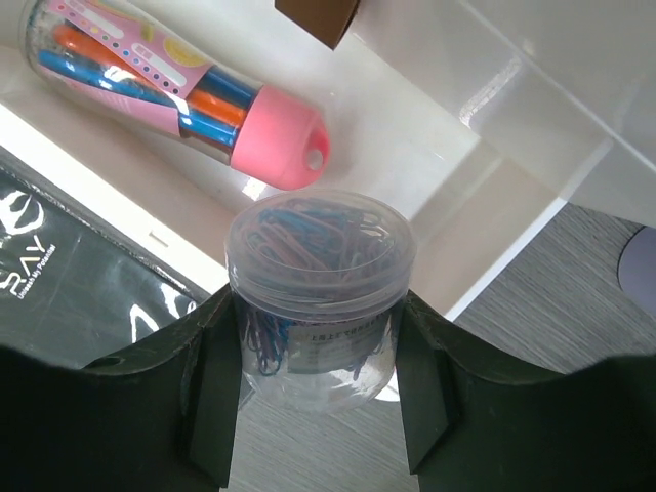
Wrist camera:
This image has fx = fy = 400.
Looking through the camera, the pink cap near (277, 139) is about 6.9 inches away.
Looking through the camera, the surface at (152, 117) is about 6.9 inches away.
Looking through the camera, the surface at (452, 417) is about 3.0 inches away.
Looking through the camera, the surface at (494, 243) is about 7.0 inches away.
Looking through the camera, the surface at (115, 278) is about 9.5 inches away.
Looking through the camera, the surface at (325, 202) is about 5.7 inches away.
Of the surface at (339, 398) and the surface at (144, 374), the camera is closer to the surface at (144, 374).
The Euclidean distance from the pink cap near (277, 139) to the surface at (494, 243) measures 4.2 inches.
